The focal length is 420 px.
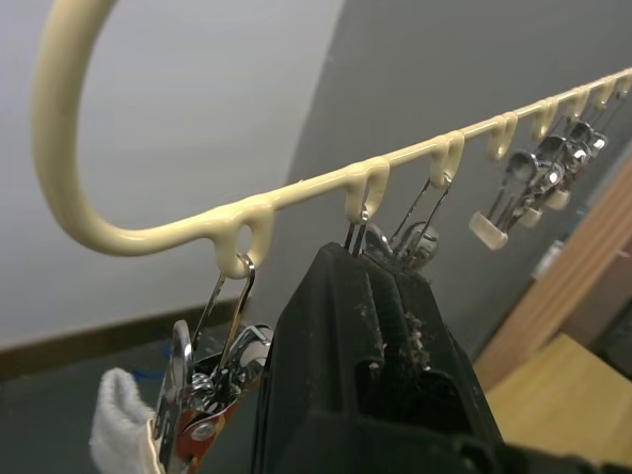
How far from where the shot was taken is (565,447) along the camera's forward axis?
0.31m

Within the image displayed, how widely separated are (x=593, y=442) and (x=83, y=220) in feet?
1.25

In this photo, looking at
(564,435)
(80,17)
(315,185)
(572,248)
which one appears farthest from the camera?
(572,248)

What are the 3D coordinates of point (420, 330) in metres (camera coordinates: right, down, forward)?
(0.017, 0.016, 0.070)

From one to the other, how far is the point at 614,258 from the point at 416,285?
18.13 inches

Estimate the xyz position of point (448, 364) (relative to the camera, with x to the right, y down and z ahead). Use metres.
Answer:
(0.021, 0.020, 0.066)

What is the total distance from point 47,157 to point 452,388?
0.07 metres

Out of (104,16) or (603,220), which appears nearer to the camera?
(104,16)

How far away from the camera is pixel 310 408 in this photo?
0.195ft

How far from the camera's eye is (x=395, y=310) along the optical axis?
0.07 meters

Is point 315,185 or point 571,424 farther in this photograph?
point 571,424

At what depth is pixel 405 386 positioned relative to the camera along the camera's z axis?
6.5 centimetres

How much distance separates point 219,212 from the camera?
0.09 m

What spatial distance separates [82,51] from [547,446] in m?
0.37

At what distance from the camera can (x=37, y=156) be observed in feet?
0.21

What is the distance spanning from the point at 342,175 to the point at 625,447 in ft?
1.14

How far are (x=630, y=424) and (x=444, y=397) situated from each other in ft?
1.21

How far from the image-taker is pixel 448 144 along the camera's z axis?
0.435 feet

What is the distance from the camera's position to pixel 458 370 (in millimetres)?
65

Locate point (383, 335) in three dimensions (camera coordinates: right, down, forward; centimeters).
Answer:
(1.1, 1.6, 6.9)

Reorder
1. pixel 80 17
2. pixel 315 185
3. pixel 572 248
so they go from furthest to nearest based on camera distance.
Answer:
1. pixel 572 248
2. pixel 315 185
3. pixel 80 17

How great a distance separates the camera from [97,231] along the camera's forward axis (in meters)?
0.08

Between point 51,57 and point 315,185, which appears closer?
point 51,57
